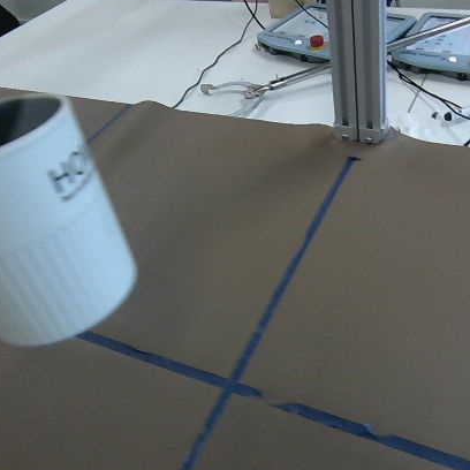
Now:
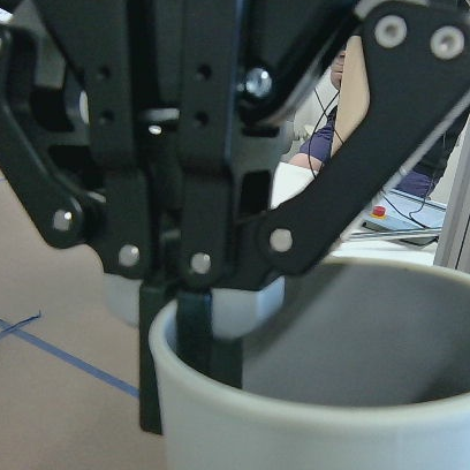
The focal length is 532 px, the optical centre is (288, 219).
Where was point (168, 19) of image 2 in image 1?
out of view
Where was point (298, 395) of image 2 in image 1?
out of view
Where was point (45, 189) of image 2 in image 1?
out of view
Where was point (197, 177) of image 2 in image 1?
out of view
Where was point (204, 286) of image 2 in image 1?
out of view
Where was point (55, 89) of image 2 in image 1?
out of view
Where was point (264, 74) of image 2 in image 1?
out of view
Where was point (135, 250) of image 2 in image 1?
out of view
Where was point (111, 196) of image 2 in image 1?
out of view
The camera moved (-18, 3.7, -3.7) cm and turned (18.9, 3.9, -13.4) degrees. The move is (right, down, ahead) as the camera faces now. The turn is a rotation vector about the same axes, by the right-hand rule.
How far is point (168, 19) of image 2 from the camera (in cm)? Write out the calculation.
Same point in image 1: out of view, so can't triangulate
Depth ≈ 12.0 cm
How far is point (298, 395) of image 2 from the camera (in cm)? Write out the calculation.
Same point in image 1: out of view, so can't triangulate
Depth ≈ 16.5 cm
